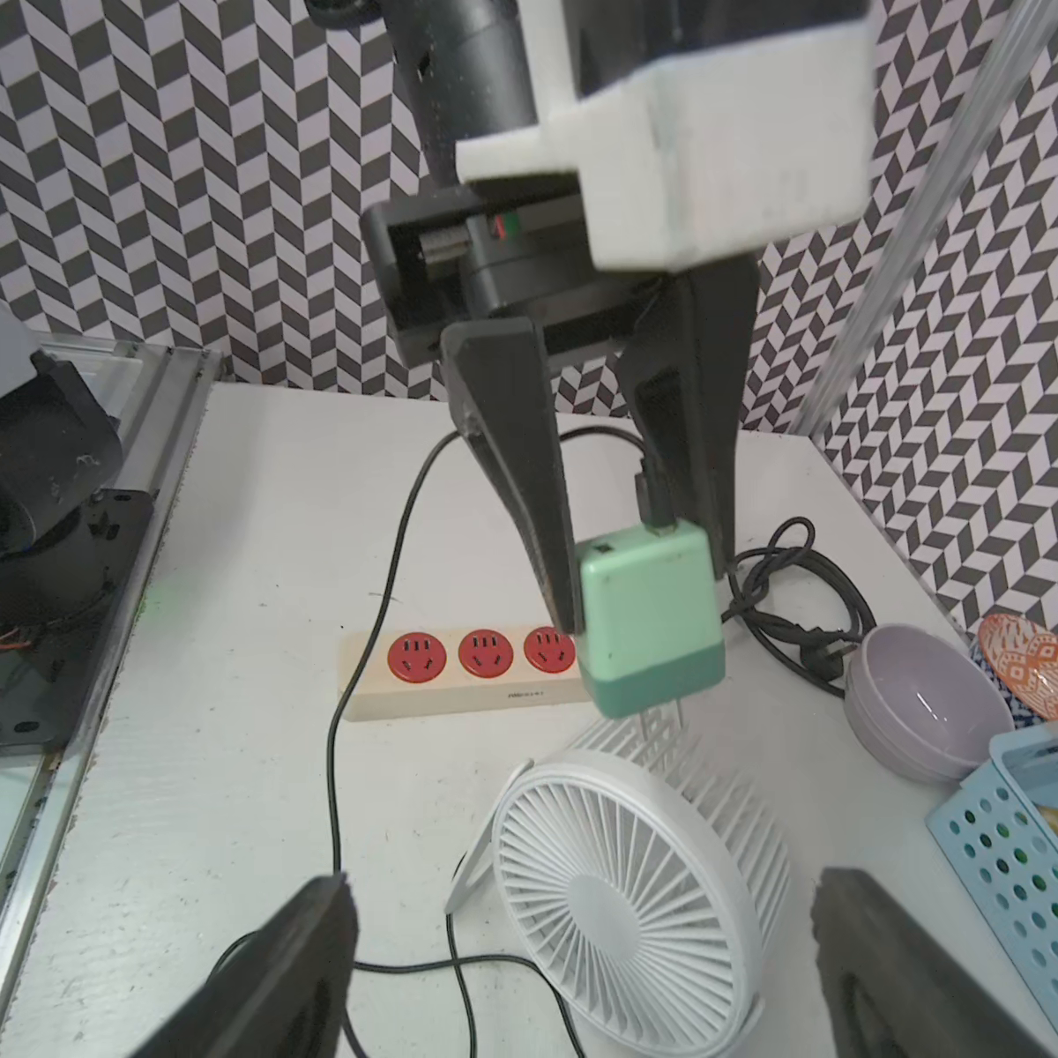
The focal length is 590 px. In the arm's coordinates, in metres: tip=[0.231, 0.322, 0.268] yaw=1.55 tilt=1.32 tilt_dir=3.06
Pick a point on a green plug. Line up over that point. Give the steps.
Green plug: pixel (649, 632)
Where the gripper would land: below the picture
Gap right in the picture ≈ 0.028 m
Gap up in the picture ≈ 0.068 m
Picture right, in the arm's axes = (cos(yaw), sin(yaw)) = (cos(1.55), sin(1.55)) = (0.021, 1.000)
Picture up, in the arm's axes = (-sin(yaw), cos(yaw)) = (-1.000, 0.021)
Move = gap right × picture right + gap up × picture up = 0.028 × (0.021, 1.000) + 0.068 × (-1.000, 0.021) = (-0.067, 0.029) m
Target = tip + move = (0.231, 0.322) + (-0.067, 0.029) = (0.164, 0.351) m
Distance to move = √((-0.067)² + 0.029²) = 0.073 m
Lined up to begin with (within 0.02 m)? 0.073 ≥ 0.02, so no
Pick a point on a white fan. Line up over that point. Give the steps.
White fan: pixel (622, 907)
Where the gripper would land: below the picture
Gap right in the picture ≈ 0.066 m
Gap up in the picture ≈ 0.052 m
Picture right, in the arm's axes = (cos(yaw), sin(yaw)) = (cos(1.55), sin(1.55)) = (0.021, 1.000)
Picture up, in the arm's axes = (-sin(yaw), cos(yaw)) = (-1.000, 0.021)
Move = gap right × picture right + gap up × picture up = 0.066 × (0.021, 1.000) + 0.052 × (-1.000, 0.021) = (-0.051, 0.067) m
Target = tip + move = (0.231, 0.322) + (-0.051, 0.067) = (0.180, 0.389) m
Distance to move = √((-0.051)² + 0.067²) = 0.084 m
Lined up to begin with (within 0.02 m)? 0.084 ≥ 0.02, so no
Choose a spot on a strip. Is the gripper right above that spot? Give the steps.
Strip: pixel (467, 696)
Where the gripper would land: below the picture
Gap right in the picture ≈ 0.002 m
Gap up in the picture ≈ 0.192 m
Picture right, in the arm's axes = (cos(yaw), sin(yaw)) = (cos(1.55), sin(1.55)) = (0.021, 1.000)
Picture up, in the arm's axes = (-sin(yaw), cos(yaw)) = (-1.000, 0.021)
Move = gap right × picture right + gap up × picture up = 0.002 × (0.021, 1.000) + 0.192 × (-1.000, 0.021) = (-0.192, 0.006) m
Target = tip + move = (0.231, 0.322) + (-0.192, 0.006) = (0.039, 0.328) m
Distance to move = √((-0.192)² + 0.006²) = 0.192 m
Lined up (within 0.02 m)? 0.192 ≥ 0.02, so no
